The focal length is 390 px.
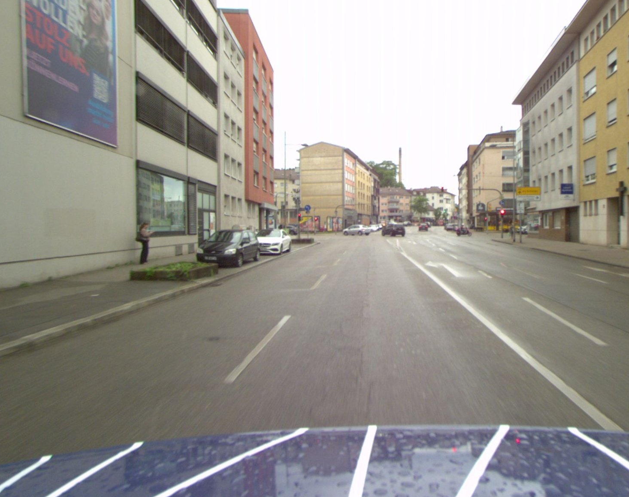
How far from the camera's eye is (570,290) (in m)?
8.84

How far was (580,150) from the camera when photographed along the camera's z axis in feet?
82.3

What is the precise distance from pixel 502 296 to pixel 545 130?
31500mm

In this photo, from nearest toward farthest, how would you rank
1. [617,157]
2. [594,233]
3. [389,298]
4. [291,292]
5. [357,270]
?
[389,298] < [291,292] < [357,270] < [617,157] < [594,233]

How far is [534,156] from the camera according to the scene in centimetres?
3579

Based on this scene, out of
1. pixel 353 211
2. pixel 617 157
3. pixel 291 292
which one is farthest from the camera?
pixel 353 211

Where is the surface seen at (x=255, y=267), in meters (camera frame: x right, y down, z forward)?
(-2.26, 0.77, 16.85)

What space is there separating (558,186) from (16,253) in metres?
33.3

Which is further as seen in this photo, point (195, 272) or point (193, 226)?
point (193, 226)

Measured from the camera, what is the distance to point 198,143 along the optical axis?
22.7 m

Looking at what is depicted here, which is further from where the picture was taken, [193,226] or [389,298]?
[193,226]

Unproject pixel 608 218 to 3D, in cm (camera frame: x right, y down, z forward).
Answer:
(1809, -180, 2145)

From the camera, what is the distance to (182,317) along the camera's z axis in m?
8.19

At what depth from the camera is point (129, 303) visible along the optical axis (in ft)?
30.6

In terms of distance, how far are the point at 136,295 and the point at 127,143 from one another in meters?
7.75

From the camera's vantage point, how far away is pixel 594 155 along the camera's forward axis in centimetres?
2312

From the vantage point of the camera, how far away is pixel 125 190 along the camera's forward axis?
1557cm

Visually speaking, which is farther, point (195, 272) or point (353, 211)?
point (353, 211)

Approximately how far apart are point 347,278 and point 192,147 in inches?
526

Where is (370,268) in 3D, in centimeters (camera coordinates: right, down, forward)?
(228, 77, 1506)

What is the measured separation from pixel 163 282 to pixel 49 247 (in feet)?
10.2

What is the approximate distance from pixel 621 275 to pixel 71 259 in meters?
17.4

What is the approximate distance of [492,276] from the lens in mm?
11287
